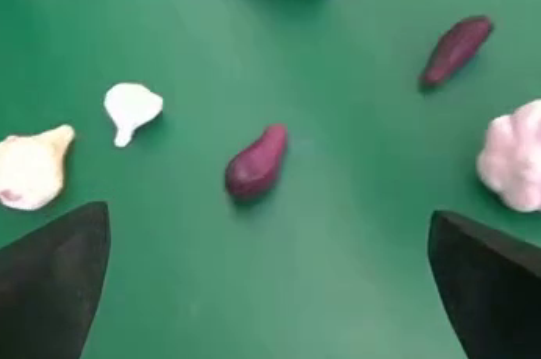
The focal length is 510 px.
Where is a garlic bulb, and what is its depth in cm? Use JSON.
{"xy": [25, 159], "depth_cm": 29.0}
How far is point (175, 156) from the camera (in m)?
0.321
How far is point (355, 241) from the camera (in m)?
0.276
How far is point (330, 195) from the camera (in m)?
0.293
